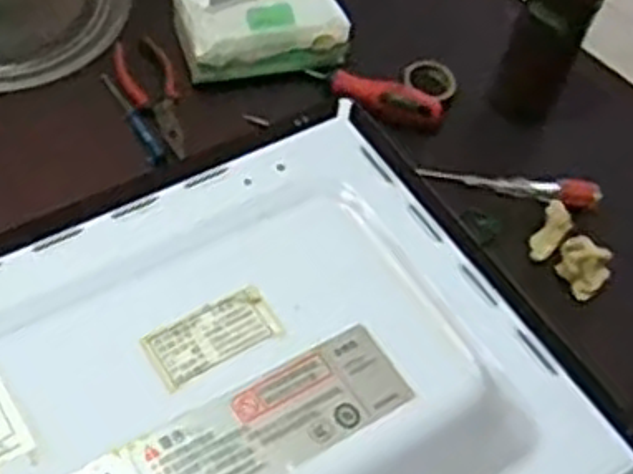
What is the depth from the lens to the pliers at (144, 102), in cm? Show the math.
Edges: (118, 40), (184, 155)
Real size across the view: about 11.8 cm
Apparent size = sqrt((184 - 118)^2 + (155 - 40)^2) = 133 px
Focal length: about 990 px
Depth = focal length * real size / apparent size = 990 * 11.8 / 133 = 87.8 cm
